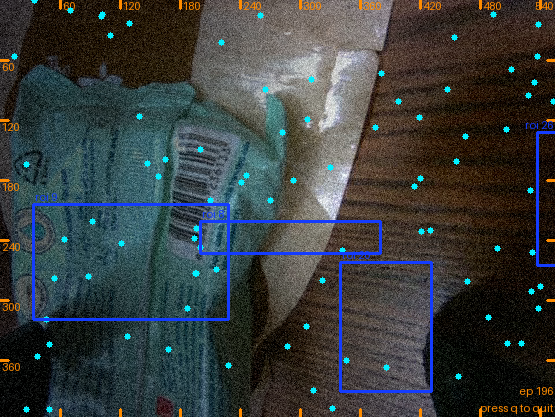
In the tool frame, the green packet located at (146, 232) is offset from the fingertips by 1 inch left, 1 inch up and 0 inches forward.
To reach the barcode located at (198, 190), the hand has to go left.
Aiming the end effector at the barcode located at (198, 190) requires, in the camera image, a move up.
